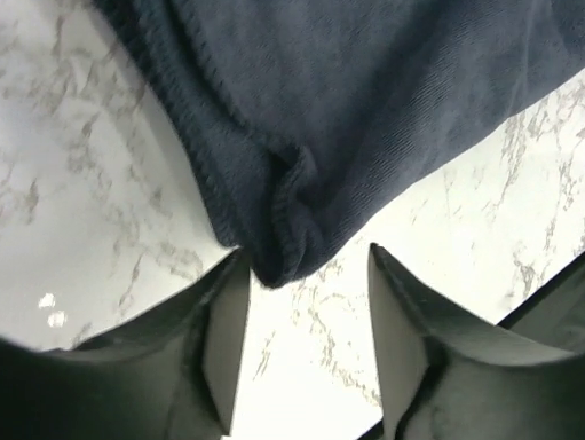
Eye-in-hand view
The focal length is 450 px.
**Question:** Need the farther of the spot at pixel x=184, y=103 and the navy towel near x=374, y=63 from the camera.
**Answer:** the navy towel near x=374, y=63

